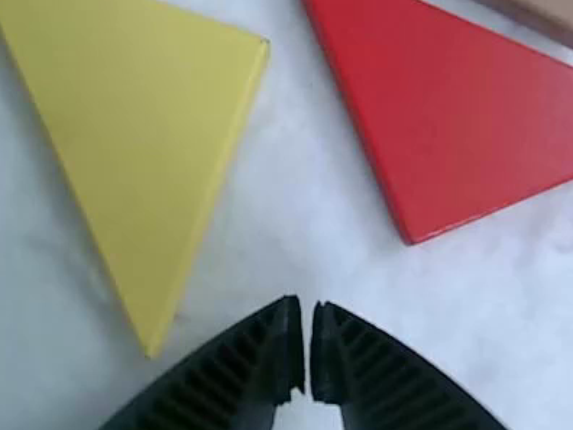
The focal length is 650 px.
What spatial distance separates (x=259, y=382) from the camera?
10.5cm

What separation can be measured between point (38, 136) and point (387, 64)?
73 mm

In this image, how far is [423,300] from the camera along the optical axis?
0.13 m

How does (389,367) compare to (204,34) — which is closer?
(389,367)

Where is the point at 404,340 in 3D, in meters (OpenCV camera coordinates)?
(0.024, 0.026, 0.133)

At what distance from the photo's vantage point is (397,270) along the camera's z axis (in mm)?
135

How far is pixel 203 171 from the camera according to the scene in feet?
0.43

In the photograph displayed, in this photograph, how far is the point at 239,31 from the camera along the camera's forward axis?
0.14m

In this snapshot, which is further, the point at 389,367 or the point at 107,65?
the point at 107,65

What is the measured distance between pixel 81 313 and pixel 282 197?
0.05m

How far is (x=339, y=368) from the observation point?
0.11m

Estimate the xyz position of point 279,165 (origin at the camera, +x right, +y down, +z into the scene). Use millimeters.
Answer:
(-1, -10, 139)

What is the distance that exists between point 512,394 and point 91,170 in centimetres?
9.6

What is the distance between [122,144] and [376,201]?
0.05m

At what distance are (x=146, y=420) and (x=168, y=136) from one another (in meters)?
0.06

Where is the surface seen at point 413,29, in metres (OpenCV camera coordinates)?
(0.026, -0.038, 0.134)

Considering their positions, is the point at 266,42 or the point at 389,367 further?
the point at 266,42

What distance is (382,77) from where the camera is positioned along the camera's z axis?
0.438ft

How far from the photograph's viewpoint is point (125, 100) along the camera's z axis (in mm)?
134

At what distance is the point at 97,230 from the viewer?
0.13 meters

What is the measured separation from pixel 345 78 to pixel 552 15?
0.04 meters
